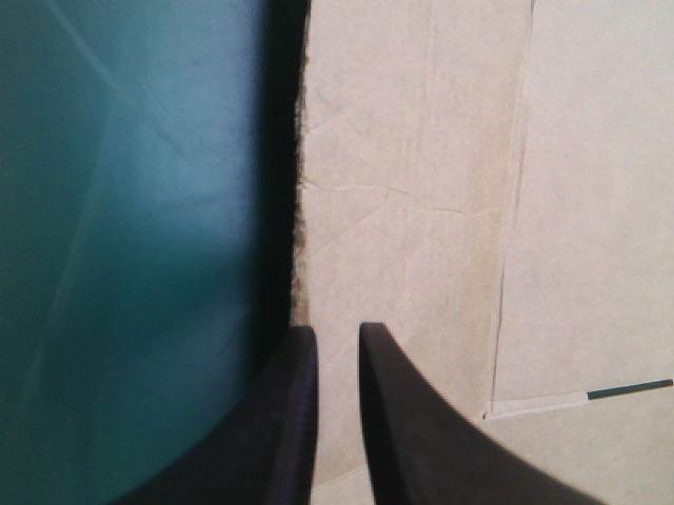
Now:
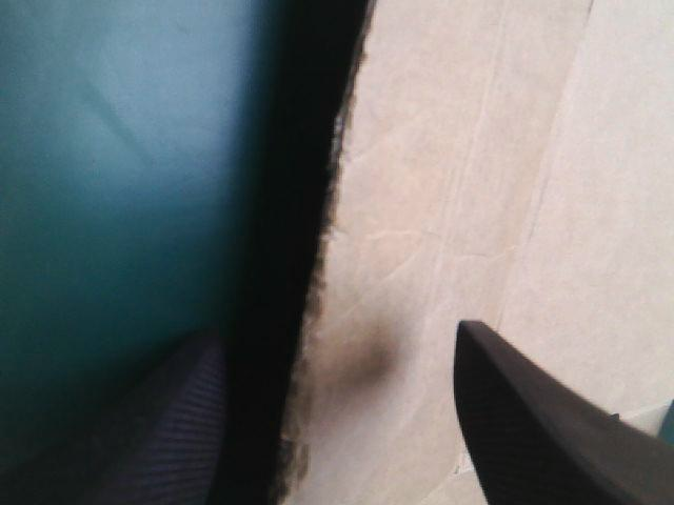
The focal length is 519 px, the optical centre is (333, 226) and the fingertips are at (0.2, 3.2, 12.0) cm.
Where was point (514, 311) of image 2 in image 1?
[516, 270]
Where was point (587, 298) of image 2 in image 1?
[597, 258]
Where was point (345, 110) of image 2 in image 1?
[300, 97]
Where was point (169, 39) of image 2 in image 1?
[188, 72]
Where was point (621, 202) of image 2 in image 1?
[615, 170]
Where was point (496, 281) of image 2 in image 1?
[481, 237]
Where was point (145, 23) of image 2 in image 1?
[171, 63]
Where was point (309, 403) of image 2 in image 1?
[306, 311]
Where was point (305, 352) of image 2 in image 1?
[297, 273]
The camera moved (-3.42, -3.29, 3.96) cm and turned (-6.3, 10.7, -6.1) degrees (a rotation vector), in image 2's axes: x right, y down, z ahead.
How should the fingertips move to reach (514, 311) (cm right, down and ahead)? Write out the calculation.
Match in image 1: (516, 270)
Lens distortion: small
Without the rotation = (516, 270) rotated by (6.3, -10.7, 6.1) degrees = (410, 225)
Parallax in x = 410 − 514 = -104 px
Pixels from centre = 410 − 333 = 77 px
Depth = (focal length × move right − pixels from centre × move ahead) ÷ parallax = (519 × (-3.42) − 77 × 3.96) ÷ (-104) = (-1774.98 − 304.92) ÷ (-104) = -2079.9 ÷ (-104) = 20.0 cm
Right of the camera = (x − centre x) × depth ÷ focal length = (514 − 333) × 20.0 ÷ 519 = 7.0 cm
Down from the camera = (y − centre y) × depth ÷ focal length = (311 − 226) × 20.0 ÷ 519 = 3.3 cm
Offset = (right, down, depth) − fingertips = (7.0, 3.3, 20.0) − (0.2, 3.2, 12.0) = (6.8, 0.1, 8.0) cm
Would closing now pinch that exact spot? no
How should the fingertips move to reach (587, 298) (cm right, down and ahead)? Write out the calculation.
Match in image 1: (597, 258)
Lens distortion: small
Without the rotation = (597, 258) rotated by (6.3, -10.7, 6.1) degrees = (482, 221)
Parallax in x = 482 − 587 = -105 px
Pixels from centre = 482 − 333 = 149 px
Depth = (focal length × move right − pixels from centre × move ahead) ÷ parallax = (519 × (-3.42) − 149 × 3.96) ÷ (-105) = (-1774.98 − 590.04) ÷ (-105) = -2365.02 ÷ (-105) = 22.5 cm
Right of the camera = (x − centre x) × depth ÷ focal length = (587 − 333) × 22.5 ÷ 519 = 11.0 cm
Down from the camera = (y − centre y) × depth ÷ focal length = (298 − 226) × 22.5 ÷ 519 = 3.1 cm
Offset = (right, down, depth) − fingertips = (11.0, 3.1, 22.5) − (0.2, 3.2, 12.0) = (10.8, -0.1, 10.5) cm
Would closing now pinch that exact spot? no
